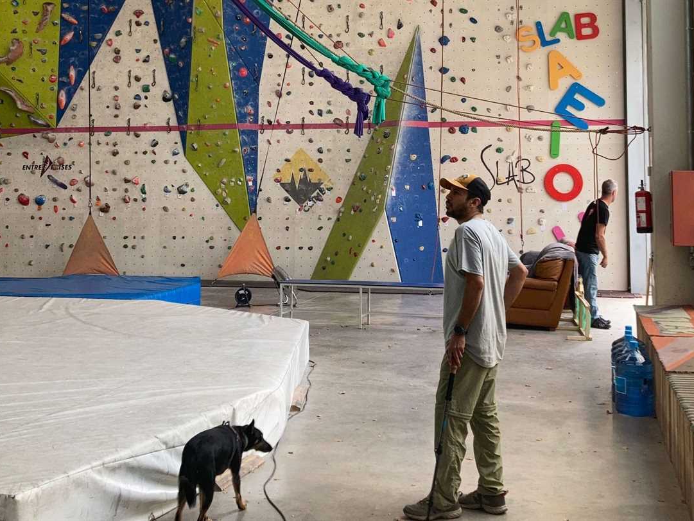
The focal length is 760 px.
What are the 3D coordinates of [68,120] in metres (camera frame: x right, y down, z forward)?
(-3.74, -1.88, 10.28)

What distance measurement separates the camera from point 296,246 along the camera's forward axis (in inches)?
384

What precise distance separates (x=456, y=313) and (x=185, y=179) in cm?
770

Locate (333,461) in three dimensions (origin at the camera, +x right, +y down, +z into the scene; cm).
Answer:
(-6, 91, 346)

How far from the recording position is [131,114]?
10.1 m

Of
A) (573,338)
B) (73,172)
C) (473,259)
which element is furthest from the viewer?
(73,172)

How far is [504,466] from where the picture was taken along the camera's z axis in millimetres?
3391

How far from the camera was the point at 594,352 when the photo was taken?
5871mm

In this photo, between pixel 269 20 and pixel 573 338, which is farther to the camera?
pixel 269 20

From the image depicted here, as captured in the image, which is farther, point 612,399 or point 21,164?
point 21,164

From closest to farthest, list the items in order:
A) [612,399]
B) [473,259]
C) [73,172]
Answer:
[473,259], [612,399], [73,172]

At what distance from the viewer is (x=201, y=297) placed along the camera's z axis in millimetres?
8642

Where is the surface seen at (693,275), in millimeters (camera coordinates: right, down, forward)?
(2284, 97, 4977)

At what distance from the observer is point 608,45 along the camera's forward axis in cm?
886

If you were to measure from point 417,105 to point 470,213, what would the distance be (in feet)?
21.1

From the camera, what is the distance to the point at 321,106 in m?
9.59

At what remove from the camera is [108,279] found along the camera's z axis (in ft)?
24.9

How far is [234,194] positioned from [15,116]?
3252 mm

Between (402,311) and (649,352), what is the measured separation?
12.5 feet

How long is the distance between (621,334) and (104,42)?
7.52 m

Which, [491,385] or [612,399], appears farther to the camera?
[612,399]

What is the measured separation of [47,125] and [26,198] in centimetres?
103

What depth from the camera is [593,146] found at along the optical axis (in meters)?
8.88
